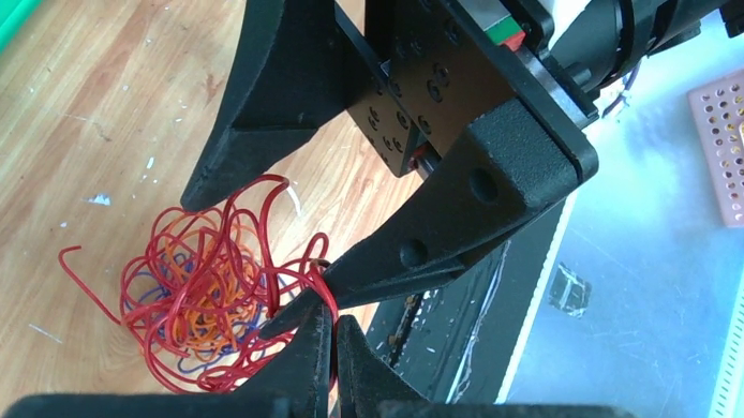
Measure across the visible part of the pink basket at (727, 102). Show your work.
Physical size: about 19.6 cm
Opposite edges: (735, 73), (735, 226)
Size in pixels = 226 - 73 = 153 px
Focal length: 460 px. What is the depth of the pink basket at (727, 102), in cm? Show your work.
Distance from the camera = focal length * physical size / size in pixels = 460 * 19.6 / 153 = 58.9 cm
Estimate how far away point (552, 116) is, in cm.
8.8
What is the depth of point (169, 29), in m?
0.336
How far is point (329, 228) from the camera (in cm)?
38.3
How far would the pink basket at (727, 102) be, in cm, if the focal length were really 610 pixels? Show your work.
Distance from the camera = focal length * physical size / size in pixels = 610 * 19.6 / 153 = 78.1 cm
